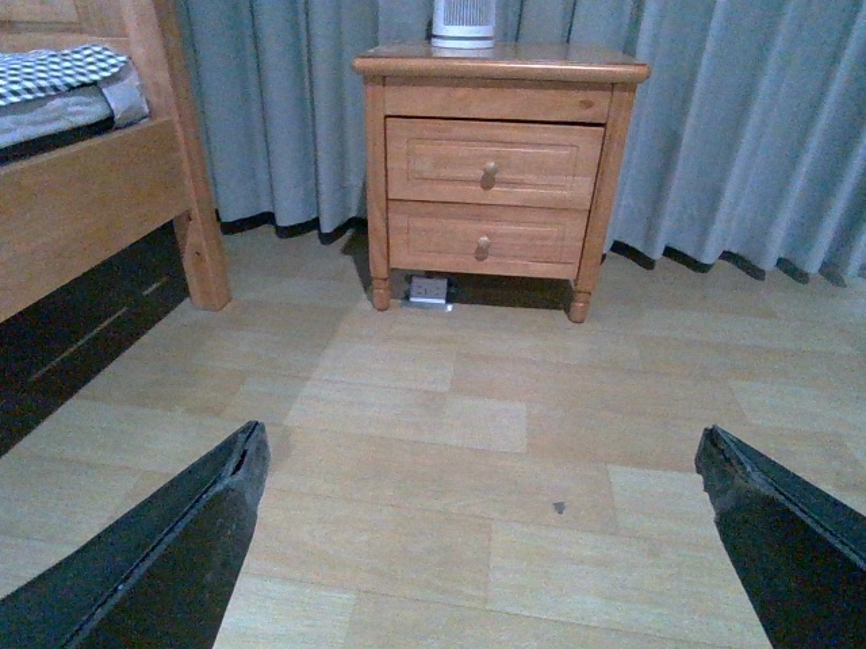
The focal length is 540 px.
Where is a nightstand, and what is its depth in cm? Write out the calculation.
Position in the image: (494, 145)
Opposite edges: (368, 170), (614, 185)
Span in the image = √((614 − 368)² + (185 − 170)²) = 246 px
True span ≈ 42.6 cm
Depth = focal length × true span ÷ span in the image = 540 × 42.6 ÷ 246 = 93.5 cm
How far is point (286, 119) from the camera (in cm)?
123.1
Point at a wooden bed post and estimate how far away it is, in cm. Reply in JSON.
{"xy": [152, 20], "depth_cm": 81.3}
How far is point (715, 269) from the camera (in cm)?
137.4
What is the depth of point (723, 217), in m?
1.238
